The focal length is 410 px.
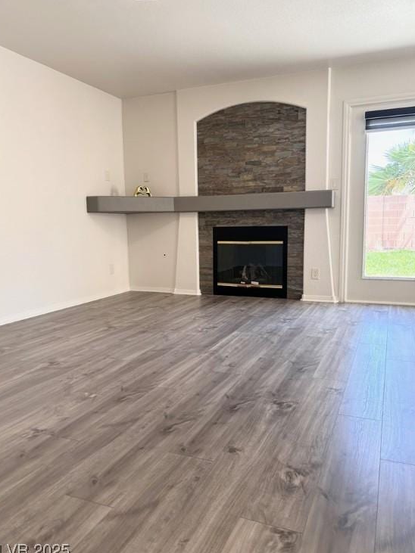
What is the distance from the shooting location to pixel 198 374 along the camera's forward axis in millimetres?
2483

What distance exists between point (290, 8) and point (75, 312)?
338 cm

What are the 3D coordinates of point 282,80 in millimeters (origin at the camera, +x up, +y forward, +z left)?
(2190, 4592, -833)

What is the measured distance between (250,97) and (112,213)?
2204mm

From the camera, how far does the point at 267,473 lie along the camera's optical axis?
1487 mm

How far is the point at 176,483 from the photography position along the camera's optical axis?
4.72 feet

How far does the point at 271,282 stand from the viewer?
16.3 feet

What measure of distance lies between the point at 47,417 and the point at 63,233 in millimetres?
2934

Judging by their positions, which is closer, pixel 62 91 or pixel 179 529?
pixel 179 529

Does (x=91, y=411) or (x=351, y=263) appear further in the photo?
(x=351, y=263)

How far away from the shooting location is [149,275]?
5.61 metres

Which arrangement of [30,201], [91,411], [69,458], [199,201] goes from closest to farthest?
[69,458], [91,411], [30,201], [199,201]

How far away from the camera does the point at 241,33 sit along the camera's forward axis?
3.49 meters

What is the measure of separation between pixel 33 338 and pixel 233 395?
194 cm

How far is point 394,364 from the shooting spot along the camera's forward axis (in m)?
2.59

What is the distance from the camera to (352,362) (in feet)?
8.62

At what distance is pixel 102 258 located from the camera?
17.1 feet

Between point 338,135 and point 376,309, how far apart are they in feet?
6.28

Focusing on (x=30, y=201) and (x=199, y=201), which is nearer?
(x=30, y=201)

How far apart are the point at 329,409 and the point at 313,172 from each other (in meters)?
3.21

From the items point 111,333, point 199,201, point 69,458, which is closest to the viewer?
point 69,458

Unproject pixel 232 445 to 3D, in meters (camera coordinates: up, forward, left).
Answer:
(-0.69, 1.68, -0.10)

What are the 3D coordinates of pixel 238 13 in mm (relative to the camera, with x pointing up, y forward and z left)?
(2016, 3150, -241)
